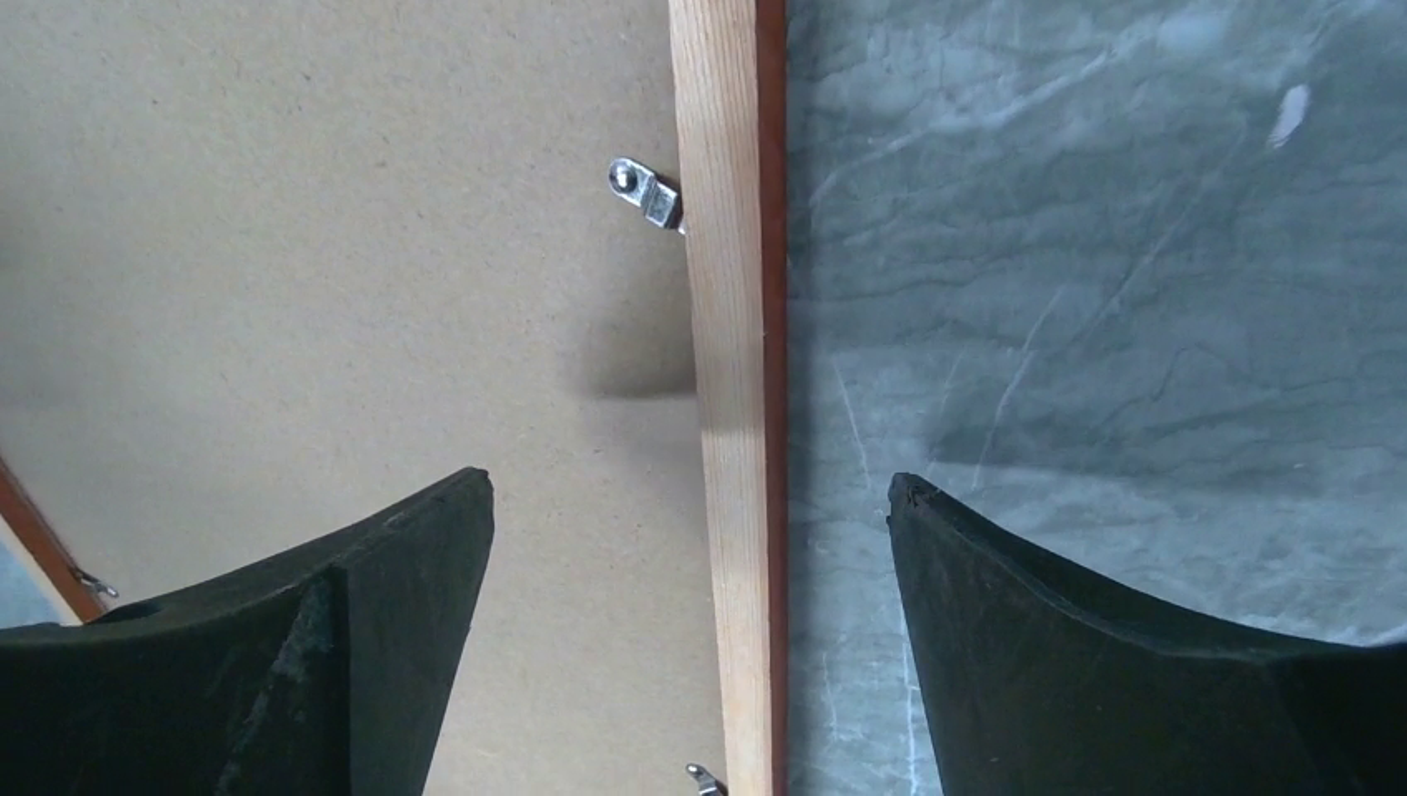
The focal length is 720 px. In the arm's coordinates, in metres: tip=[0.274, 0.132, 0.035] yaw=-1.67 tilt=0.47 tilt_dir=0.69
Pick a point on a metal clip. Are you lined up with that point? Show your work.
Metal clip: at (637, 183)
Going straight down, the gripper lands at: (714, 444)
Error right in the picture ≈ -0.018 m
Error up in the picture ≈ 0.056 m
Picture right, in the arm's axes = (cos(yaw), sin(yaw)) = (cos(-1.67), sin(-1.67)) = (-0.099, -0.995)
Picture up, in the arm's axes = (-sin(yaw), cos(yaw)) = (0.995, -0.099)
Move = error right × picture right + error up × picture up = -0.018 × (-0.099, -0.995) + 0.056 × (0.995, -0.099) = (0.058, 0.012) m
New position = tip + move = (0.274, 0.132) + (0.058, 0.012) = (0.332, 0.144) m
Distance to move = √(0.058² + 0.012²) = 0.059 m
Lined up (within 0.02 m)? 0.059 ≥ 0.02, so no
